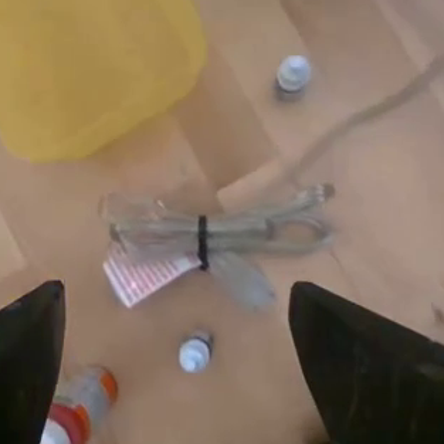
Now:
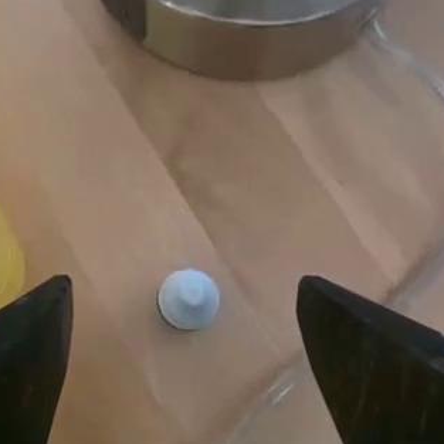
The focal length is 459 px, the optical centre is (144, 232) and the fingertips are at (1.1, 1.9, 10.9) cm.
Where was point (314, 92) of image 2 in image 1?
out of view
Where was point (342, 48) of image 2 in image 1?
out of view
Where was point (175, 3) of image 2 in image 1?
out of view
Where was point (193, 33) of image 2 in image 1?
out of view
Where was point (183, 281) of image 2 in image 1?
[292, 62]
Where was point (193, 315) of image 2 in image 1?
[296, 82]
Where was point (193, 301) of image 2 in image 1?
[297, 72]
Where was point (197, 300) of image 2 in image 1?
[299, 71]
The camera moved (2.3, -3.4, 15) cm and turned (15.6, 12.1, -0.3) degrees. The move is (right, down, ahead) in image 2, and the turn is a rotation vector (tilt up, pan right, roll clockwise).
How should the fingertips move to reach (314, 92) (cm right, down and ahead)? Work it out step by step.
Same point in image 1: out of view, so can't triangulate
Depth by eye ≈ 18.1 cm
Right of the camera = (x - centre x) * depth / focal length = (314 - 144) * 18.1 / 459 = 6.7 cm
Down from the camera = (y - centre y) * depth / focal length = (92 - 232) * 18.1 / 459 = -5.5 cm
Offset = (right, down, depth) - fingertips = (6.7, -5.5, 18.1) - (1.1, 1.9, 10.9) = (5.6, -7.4, 7.2) cm
Would closing now pinch that exact spot? no
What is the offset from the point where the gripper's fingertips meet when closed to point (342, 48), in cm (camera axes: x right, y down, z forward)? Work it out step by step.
Same point in image 1: out of view, so can't triangulate
Depth by eye ≈ 17.9 cm
Right of the camera = (x - centre x) * depth / focal length = (342 - 144) * 17.9 / 459 = 7.7 cm
Down from the camera = (y - centre y) * depth / focal length = (48 - 232) * 17.9 / 459 = -7.2 cm
Offset = (right, down, depth) - fingertips = (7.7, -7.2, 17.9) - (1.1, 1.9, 10.9) = (6.6, -9.1, 7.0) cm
Would closing now pinch that exact spot? no
